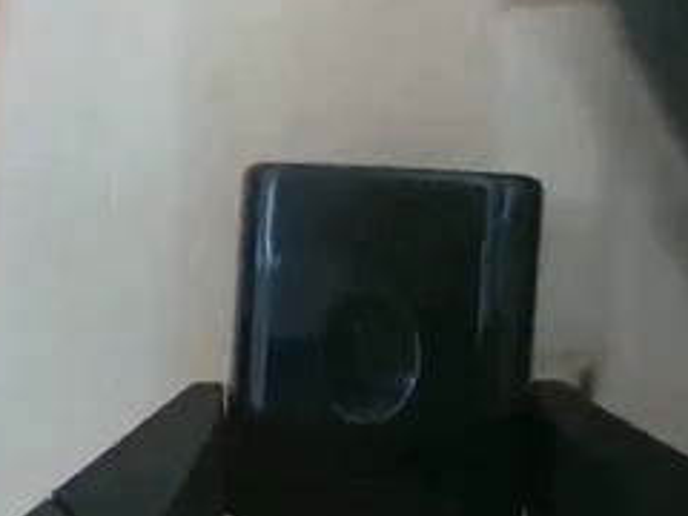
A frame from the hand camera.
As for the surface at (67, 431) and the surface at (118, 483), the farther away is the surface at (67, 431).
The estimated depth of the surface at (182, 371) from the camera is 13.0 cm.
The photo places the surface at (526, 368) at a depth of 9.8 cm.
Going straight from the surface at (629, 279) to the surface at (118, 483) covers 7.1 cm.
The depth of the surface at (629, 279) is 11.9 cm.
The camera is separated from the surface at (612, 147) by 12.0 cm.
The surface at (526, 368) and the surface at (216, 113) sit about 5.8 cm from each other.
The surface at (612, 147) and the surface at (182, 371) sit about 6.5 cm from each other.
